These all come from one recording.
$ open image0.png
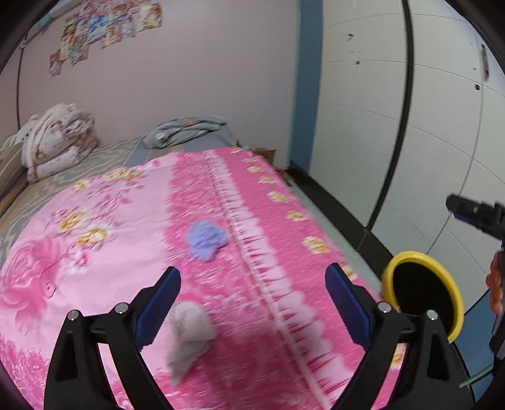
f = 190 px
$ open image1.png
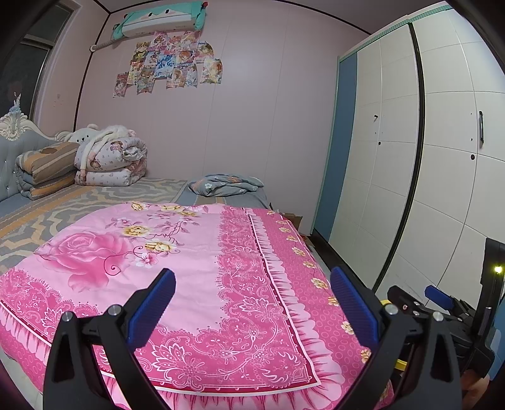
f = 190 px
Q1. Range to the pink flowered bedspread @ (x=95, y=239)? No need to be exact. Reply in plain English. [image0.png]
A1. The pink flowered bedspread @ (x=95, y=239) sits 0.31 m from the camera.

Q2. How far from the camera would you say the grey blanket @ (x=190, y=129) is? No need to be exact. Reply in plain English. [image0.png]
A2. The camera is separated from the grey blanket @ (x=190, y=129) by 1.09 m.

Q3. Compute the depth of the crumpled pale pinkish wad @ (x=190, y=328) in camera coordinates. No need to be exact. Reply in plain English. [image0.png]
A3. The photo places the crumpled pale pinkish wad @ (x=190, y=328) at a depth of 0.18 m.

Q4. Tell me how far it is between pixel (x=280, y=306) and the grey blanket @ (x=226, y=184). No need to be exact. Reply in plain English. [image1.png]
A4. Taking depth into account, pixel (x=280, y=306) and the grey blanket @ (x=226, y=184) are 1.13 m apart.

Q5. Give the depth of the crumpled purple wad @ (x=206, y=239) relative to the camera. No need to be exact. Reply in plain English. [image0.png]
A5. The camera is separated from the crumpled purple wad @ (x=206, y=239) by 0.28 m.

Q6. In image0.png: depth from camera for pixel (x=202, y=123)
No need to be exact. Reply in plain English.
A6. Pixel (x=202, y=123) appears at a camera distance of 1.18 m.

